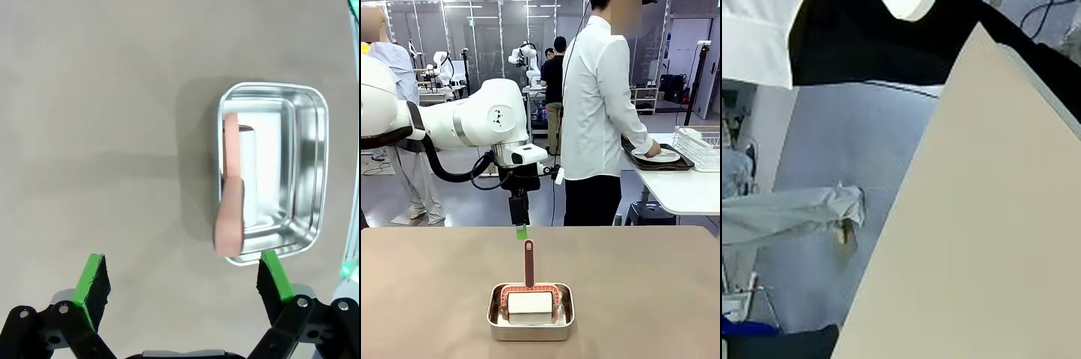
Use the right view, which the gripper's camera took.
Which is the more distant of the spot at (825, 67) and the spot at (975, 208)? The spot at (825, 67).
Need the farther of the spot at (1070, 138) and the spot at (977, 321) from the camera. The spot at (977, 321).
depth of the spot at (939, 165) ~55.5 cm.
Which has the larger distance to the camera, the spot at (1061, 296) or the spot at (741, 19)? The spot at (741, 19).
